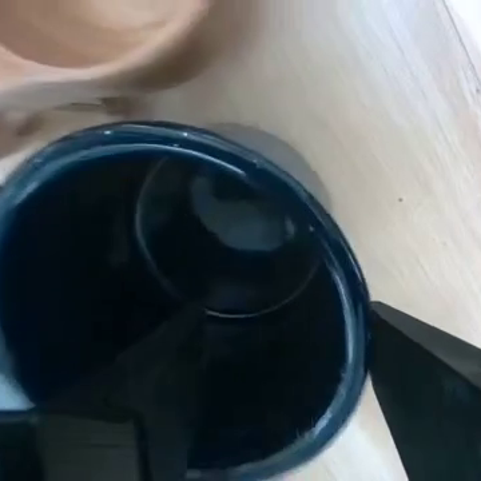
Q1. tcp to the glossy black mug located at (174, 267) along the approach axis, how far
[1] 13.7 centimetres
[2] 3.1 centimetres
[3] 6.5 centimetres
A1. [3] 6.5 centimetres

Q2. what sideways move puts the gripper in line with the glossy black mug located at (174, 267)?
[1] right: 3.8 centimetres
[2] left: 3.8 centimetres
A2. [2] left: 3.8 centimetres

